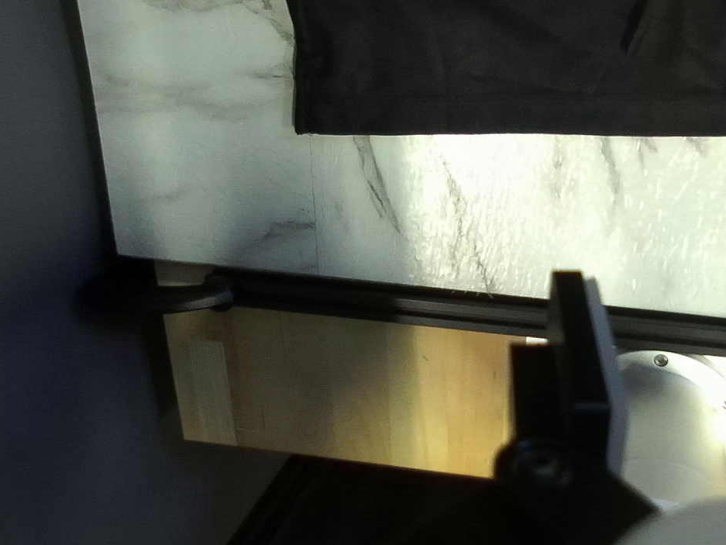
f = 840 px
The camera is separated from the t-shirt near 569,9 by 48.7 cm.
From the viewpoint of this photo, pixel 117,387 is 69.6 cm away.
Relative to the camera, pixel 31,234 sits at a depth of 59.2 cm.
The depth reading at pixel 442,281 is 58.4 cm.
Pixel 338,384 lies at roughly 65.7 cm from the camera.
